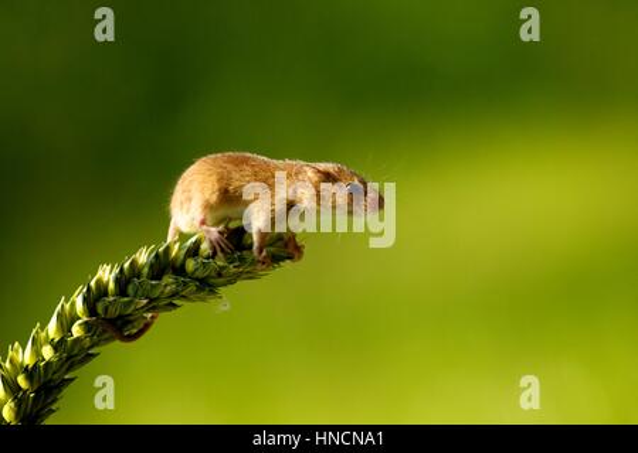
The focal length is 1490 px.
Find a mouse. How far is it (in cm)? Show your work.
Position in the image: (227, 203)
Edges: (170, 211), (357, 174)
Apparent span = sqrt((357 - 170)**2 + (211 - 174)**2) = 191 px
Actual span ~ 5.2 cm
Distance from the camera = focal length * actual span / apparent span = 1490 * 5.2 / 191 = 40.6 cm
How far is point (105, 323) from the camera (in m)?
0.337
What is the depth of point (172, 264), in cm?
34.5
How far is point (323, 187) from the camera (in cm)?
41.8
